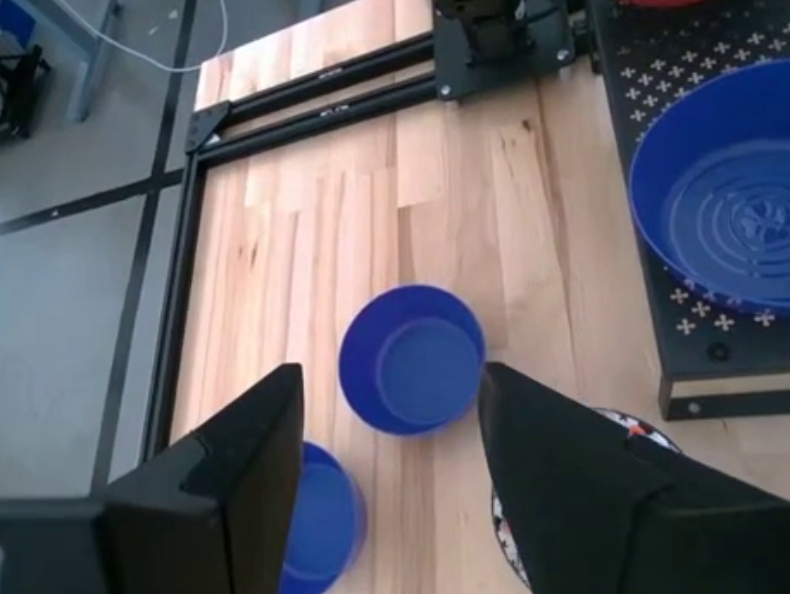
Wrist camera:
Operator: Where's the solid blue bowl near <326, 537> relative to you, gripper frame, all three ways?
Robot: 2.6 centimetres to the left, 28.3 centimetres down, 26.1 centimetres forward
